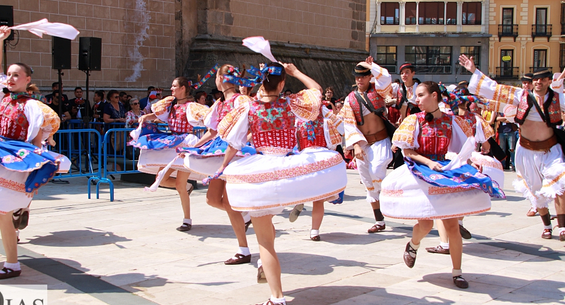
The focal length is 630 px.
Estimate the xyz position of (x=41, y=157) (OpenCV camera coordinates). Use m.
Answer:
(-1.99, 0.04, 5.17)

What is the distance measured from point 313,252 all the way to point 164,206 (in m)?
3.63

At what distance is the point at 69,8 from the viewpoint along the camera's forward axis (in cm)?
1571

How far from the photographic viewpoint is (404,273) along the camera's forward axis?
18.7ft

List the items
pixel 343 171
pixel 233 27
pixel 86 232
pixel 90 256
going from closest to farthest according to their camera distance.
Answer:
1. pixel 343 171
2. pixel 90 256
3. pixel 86 232
4. pixel 233 27

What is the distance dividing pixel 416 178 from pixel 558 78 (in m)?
3.30

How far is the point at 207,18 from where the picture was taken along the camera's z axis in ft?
63.2

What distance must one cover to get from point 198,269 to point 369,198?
2.98 metres

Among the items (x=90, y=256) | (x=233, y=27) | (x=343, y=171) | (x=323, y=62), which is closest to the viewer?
(x=343, y=171)

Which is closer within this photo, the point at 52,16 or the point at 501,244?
the point at 501,244

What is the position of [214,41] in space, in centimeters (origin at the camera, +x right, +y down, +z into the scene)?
(-208, -340, 1924)

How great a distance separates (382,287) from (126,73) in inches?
531

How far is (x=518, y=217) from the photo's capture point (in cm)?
882

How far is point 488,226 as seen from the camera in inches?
319

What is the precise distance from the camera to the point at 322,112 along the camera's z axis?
23.6ft

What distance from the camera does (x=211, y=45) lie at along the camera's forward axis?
1902 cm

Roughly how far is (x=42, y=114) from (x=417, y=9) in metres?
48.2

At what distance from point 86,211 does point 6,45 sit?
5.34m

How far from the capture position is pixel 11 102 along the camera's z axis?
5505 mm

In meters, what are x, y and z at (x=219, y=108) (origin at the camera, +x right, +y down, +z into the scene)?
(-0.68, -0.48, 6.84)

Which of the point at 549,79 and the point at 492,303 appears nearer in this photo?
the point at 492,303

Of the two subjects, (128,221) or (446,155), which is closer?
(446,155)

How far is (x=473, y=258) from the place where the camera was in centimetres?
635
